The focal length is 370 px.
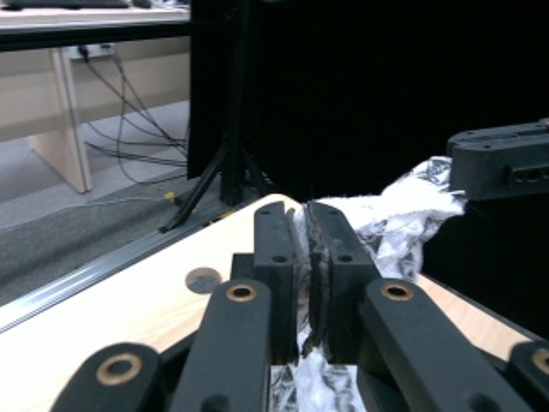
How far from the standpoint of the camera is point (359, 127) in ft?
4.143

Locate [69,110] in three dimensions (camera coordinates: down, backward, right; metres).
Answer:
(-0.368, -1.415, -0.793)

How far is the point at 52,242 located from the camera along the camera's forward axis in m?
1.373

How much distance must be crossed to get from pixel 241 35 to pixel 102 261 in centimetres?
93.0

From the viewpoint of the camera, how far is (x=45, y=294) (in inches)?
45.42

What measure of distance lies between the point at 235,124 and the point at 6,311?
3.179ft

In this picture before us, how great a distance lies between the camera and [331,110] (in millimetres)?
1301

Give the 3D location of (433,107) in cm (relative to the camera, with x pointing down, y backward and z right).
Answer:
(-28.8, -109.1, 46.2)

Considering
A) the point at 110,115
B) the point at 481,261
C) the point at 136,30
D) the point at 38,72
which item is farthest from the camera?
the point at 110,115

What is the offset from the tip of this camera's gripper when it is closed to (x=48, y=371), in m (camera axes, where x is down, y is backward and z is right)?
(0.162, -0.260, -0.238)

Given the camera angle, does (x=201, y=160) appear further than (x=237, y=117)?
Yes

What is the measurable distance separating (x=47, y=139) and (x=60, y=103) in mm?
383

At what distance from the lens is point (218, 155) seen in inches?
59.85

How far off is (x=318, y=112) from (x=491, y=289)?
2.687ft

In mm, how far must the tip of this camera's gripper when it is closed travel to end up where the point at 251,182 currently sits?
1562

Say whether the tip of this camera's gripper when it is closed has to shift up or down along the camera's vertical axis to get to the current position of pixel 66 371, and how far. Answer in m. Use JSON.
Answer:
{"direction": "down", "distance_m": 0.163}

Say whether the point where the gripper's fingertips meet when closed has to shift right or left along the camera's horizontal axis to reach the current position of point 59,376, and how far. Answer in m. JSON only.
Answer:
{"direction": "left", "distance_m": 0.226}

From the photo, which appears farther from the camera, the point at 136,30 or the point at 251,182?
the point at 251,182

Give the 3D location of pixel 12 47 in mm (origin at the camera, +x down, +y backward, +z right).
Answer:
(-370, -846, -609)

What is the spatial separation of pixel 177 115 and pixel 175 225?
111.1 centimetres

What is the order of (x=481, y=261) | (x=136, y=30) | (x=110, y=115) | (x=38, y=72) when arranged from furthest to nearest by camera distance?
(x=110, y=115), (x=38, y=72), (x=481, y=261), (x=136, y=30)

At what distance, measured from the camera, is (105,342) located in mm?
409

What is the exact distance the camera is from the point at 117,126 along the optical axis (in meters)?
2.177

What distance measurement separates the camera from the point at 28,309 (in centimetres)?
108.7

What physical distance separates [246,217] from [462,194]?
48.6cm

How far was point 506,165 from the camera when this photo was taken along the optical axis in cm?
15.1

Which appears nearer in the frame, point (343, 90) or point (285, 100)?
point (343, 90)
